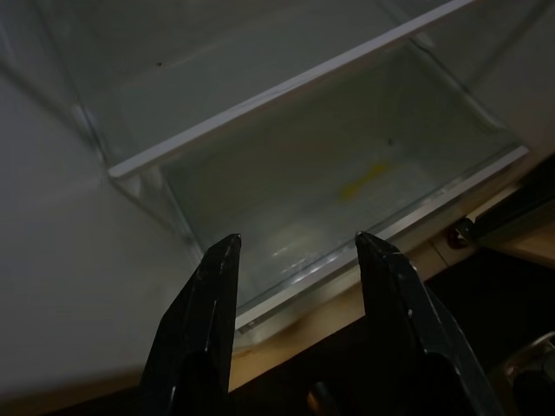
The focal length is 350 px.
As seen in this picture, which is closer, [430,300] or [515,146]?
[430,300]

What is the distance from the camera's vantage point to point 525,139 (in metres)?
0.46

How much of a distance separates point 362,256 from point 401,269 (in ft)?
0.07

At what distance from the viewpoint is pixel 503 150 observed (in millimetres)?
498

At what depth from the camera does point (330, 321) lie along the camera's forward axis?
0.92 m

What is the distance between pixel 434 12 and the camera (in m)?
0.29

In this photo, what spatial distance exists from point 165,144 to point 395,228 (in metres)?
0.33

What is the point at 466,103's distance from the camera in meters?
0.51

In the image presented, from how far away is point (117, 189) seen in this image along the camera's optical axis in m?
0.27

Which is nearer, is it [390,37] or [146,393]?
[146,393]

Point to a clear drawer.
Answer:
[347, 185]

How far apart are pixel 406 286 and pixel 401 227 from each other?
42.3 cm

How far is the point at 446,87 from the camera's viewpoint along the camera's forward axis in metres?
0.53

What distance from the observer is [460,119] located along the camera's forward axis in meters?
0.53

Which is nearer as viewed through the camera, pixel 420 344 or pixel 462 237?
pixel 420 344

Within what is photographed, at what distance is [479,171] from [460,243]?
374 mm

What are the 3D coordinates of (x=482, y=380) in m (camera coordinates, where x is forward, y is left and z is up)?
(0.061, -0.035, -0.030)

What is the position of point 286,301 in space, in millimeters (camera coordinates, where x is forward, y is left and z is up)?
(470, -8, -125)
